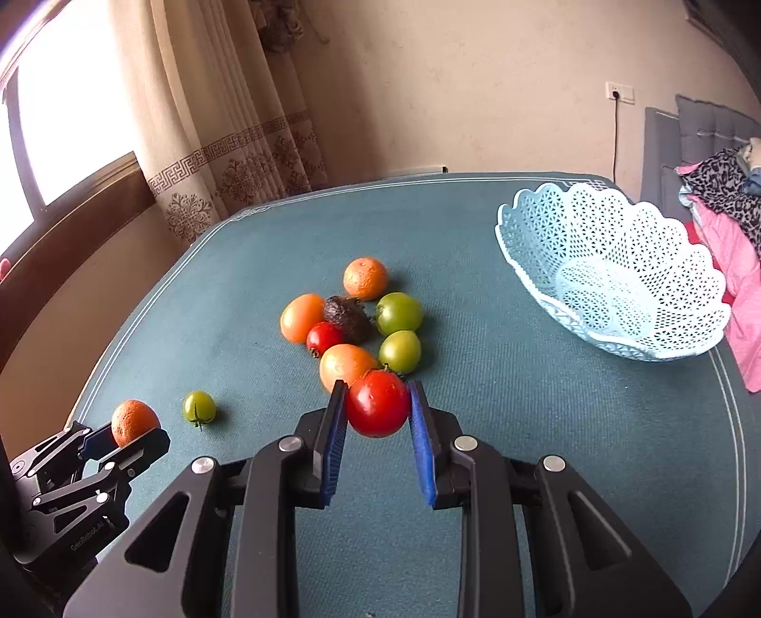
What depth does the camera see the red tomato @ (379, 402) at (cm)?
10.5 cm.
What depth does the camera see the basket @ (617, 271) at (cm)?
21.0 cm.
What depth does the camera see the dark wrinkled fruit @ (345, 314) at (cm)?
21.1 cm.
